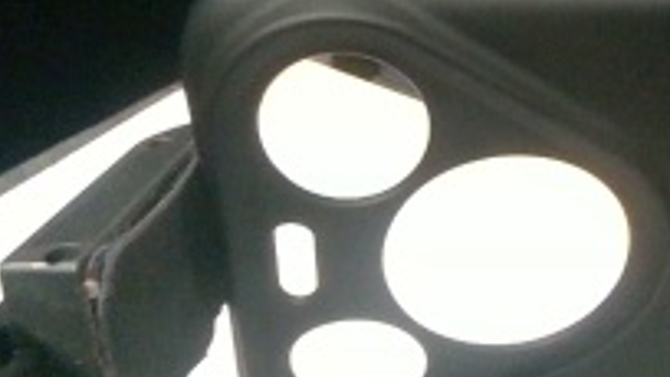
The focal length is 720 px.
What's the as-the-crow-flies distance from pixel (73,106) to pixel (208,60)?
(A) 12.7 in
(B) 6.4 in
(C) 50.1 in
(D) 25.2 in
C
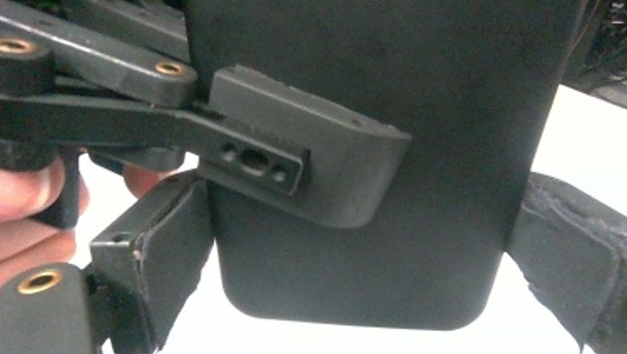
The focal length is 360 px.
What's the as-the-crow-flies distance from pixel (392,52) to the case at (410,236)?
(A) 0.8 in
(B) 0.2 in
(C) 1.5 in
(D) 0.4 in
C
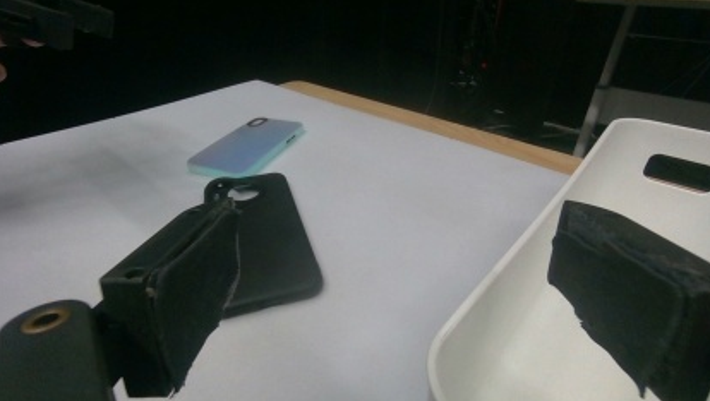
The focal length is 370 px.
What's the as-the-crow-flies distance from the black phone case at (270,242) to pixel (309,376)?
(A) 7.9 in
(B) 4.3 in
B
